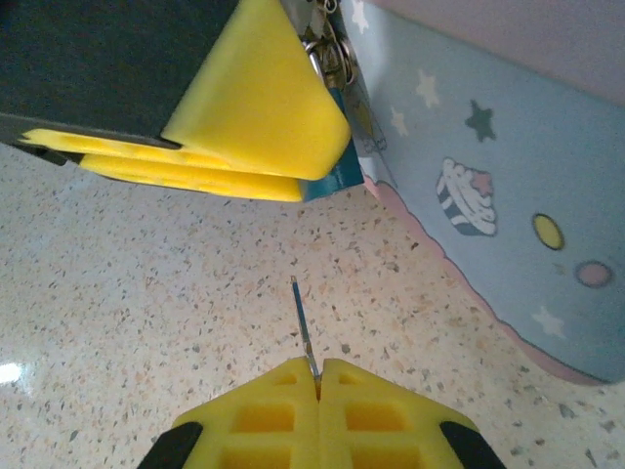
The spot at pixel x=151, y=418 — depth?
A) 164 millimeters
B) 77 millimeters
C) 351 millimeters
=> A)
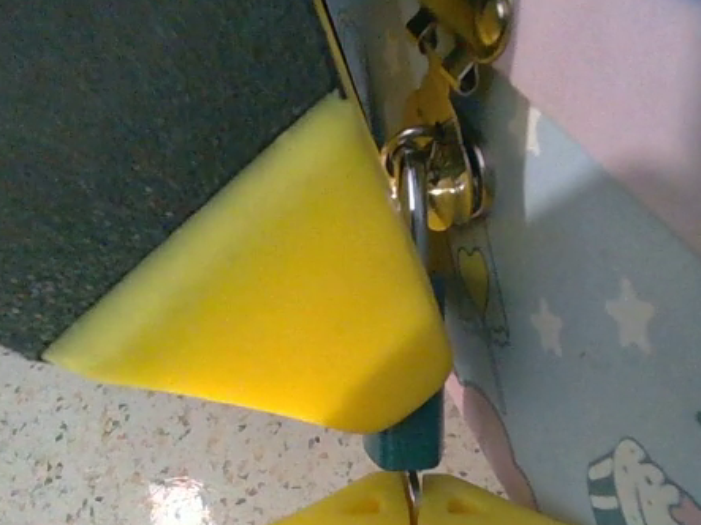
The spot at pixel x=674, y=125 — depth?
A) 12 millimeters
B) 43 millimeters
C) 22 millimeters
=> B)
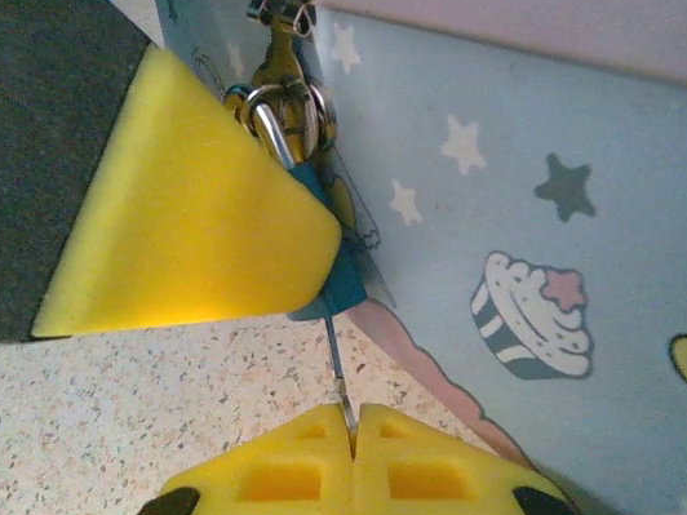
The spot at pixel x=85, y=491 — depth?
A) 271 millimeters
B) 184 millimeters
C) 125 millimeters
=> B)
